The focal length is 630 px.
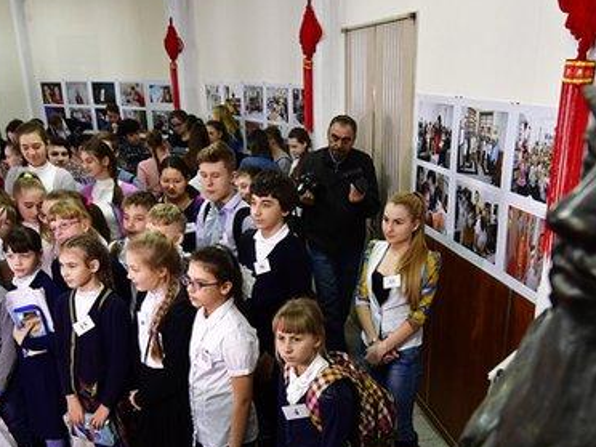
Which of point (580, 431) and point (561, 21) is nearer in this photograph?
point (580, 431)

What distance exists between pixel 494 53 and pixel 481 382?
1.64 metres

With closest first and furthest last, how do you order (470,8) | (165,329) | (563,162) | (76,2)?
(563,162) < (165,329) < (470,8) < (76,2)

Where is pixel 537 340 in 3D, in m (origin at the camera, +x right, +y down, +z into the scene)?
(0.34, 0.16, 0.84)

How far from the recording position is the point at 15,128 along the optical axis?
23.5ft

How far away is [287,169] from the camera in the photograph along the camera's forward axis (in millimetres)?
5371

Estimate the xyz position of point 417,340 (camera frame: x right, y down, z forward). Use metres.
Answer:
(0.62, 0.60, 3.13)

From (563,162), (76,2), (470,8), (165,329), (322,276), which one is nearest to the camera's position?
(563,162)

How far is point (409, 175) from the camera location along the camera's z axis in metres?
4.32

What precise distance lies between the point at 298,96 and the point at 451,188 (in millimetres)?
3281

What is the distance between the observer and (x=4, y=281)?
3.29 metres

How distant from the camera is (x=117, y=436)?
2.89m

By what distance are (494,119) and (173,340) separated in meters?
1.78

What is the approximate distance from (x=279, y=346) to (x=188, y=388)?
719 millimetres

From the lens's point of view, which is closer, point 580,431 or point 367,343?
point 580,431

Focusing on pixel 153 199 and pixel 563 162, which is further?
pixel 153 199

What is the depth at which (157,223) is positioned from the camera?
334 centimetres

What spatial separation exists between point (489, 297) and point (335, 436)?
1427 millimetres

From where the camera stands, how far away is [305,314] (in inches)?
85.6

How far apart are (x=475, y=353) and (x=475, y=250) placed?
1.80ft

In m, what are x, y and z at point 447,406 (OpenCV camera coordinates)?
(0.90, 1.09, 3.61)

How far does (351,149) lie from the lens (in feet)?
14.3

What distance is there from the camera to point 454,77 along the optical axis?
346cm
